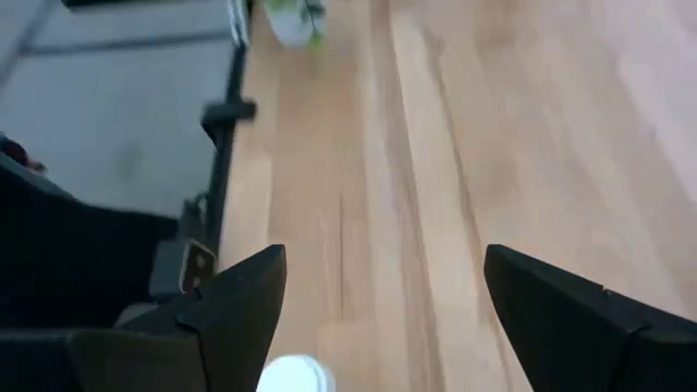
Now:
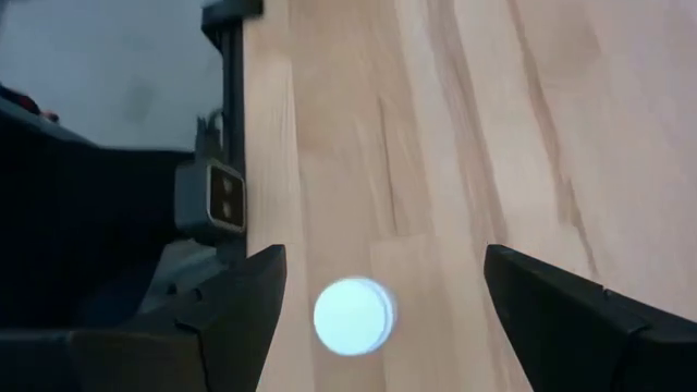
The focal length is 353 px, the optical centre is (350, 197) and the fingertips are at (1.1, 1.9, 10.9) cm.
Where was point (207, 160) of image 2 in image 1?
[187, 239]
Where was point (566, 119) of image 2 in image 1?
[489, 233]
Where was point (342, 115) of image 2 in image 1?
[309, 209]
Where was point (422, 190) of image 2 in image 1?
[368, 281]
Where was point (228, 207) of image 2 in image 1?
[197, 281]
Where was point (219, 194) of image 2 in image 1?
[192, 270]
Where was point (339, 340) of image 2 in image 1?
out of view
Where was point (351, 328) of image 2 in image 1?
out of view
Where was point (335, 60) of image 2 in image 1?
[309, 163]
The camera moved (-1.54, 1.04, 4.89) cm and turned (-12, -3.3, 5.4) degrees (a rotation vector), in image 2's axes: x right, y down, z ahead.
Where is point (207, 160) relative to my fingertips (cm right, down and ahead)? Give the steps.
Match in image 1: (187, 239)
Lens distortion: small
Corrected for the turn = (187, 239) rotated by (12, 3.3, -5.4) degrees = (213, 179)
Parallax in y = 179 − 160 = 19 px
Pixels from centre = 179 − 197 = -18 px
Depth = (focal length × move down − pixels from centre × move ahead) ÷ parallax = (353 × 1.04 − (-18) × 4.89) ÷ 19 = (367.12 − (-88.02)) ÷ 19 = 455.14 ÷ 19 = 24.0 cm
Right of the camera = (x − centre x) × depth ÷ focal length = (207 − 350) × 24.0 ÷ 353 = -9.7 cm
Down from the camera = (y − centre y) × depth ÷ focal length = (160 − 197) × 24.0 ÷ 353 = -2.5 cm
Offset = (right, down, depth) − fingertips = (-9.7, -2.5, 24.0) − (1.1, 1.9, 10.9) = (-10.8, -4.4, 13.1) cm
Would the fingertips close on that exact spot? no
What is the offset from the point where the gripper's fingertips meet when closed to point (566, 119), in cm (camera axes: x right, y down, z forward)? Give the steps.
Match in image 1: (489, 233)
Lens distortion: small
Corrected for the turn = (489, 233) rotated by (12, 3.3, -5.4) degrees = (513, 144)
Parallax in x = 513 − 566 = -53 px
Pixels from centre = 513 − 350 = 163 px
Depth = (focal length × move right − pixels from centre × move ahead) ÷ parallax = (353 × (-1.54) − 163 × 4.89) ÷ (-53) = (-543.62 − 797.07) ÷ (-53) = -1340.69 ÷ (-53) = 25.3 cm
Right of the camera ≈ 15.7 cm
Down from the camera ≈ -5.7 cm
Offset = (right, down, depth) − fingertips = (15.7, -5.7, 25.3) − (1.1, 1.9, 10.9) = (14.6, -7.6, 14.4) cm
Would the fingertips close on that exact spot? no
